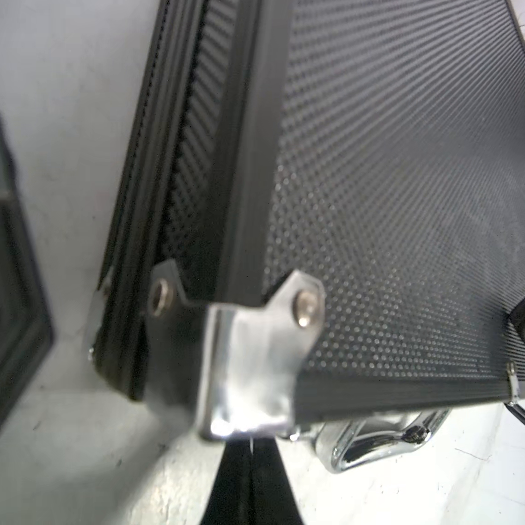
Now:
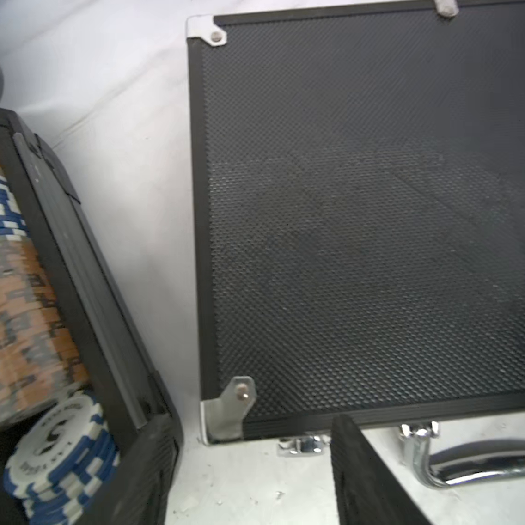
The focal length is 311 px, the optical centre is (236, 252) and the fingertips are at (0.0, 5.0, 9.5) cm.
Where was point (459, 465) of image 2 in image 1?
[353, 446]
